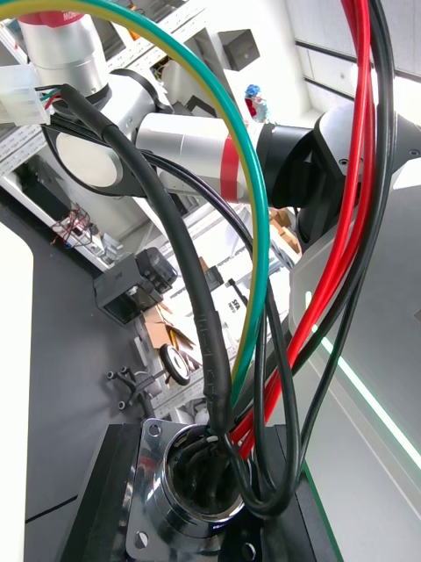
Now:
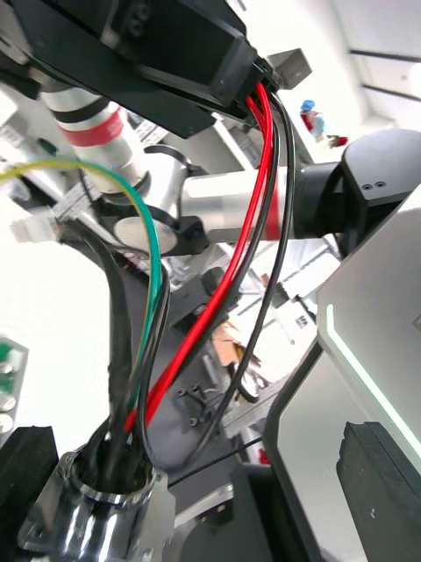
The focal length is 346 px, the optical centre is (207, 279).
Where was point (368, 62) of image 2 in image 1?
[311, 57]
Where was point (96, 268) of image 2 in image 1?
[18, 238]
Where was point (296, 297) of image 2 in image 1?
[230, 281]
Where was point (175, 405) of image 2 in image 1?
[104, 388]
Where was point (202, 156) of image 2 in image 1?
hidden
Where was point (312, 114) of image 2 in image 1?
[256, 100]
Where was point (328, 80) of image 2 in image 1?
[274, 67]
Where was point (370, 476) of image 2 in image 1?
on the gripper
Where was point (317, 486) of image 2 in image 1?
hidden
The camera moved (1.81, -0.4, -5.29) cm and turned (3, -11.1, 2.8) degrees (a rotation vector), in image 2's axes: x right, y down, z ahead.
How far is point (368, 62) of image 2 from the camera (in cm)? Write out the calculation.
Match in image 1: (311, 57)
Lens distortion: small
With the camera's turn undone = (311, 57) rotated by (-3, 11.1, -2.8) degrees = (373, 59)
Parallax in x = 373 − 368 = 5 px, too small to triangulate
Estimated depth ≈ 306.7 cm
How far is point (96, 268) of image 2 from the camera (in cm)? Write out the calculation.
Match in image 1: (18, 238)
Lens distortion: small
With the camera's turn undone = (18, 238) rotated by (-3, 11.1, -2.8) degrees = (97, 266)
Parallax in y = 266 − 268 = -2 px, too small to triangulate
Estimated depth ≈ 102.2 cm
